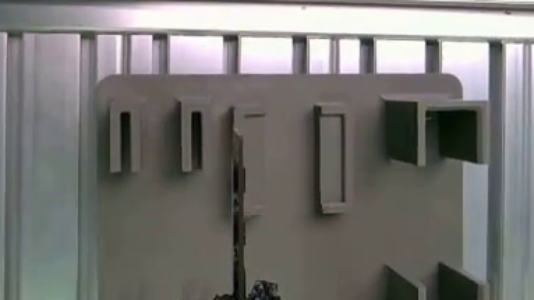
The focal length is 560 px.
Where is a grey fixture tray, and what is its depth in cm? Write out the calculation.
Location: (356, 229)
Edges: (99, 228), (461, 226)
Apparent size = sqrt((461 - 99)^2 + (228 - 226)^2) = 362 px
Actual size ≈ 20.5 cm
Depth = focal length * actual size / apparent size = 560 * 20.5 / 362 = 31.7 cm
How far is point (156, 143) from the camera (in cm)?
30.3
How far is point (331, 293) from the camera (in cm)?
31.0
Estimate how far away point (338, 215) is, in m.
0.309
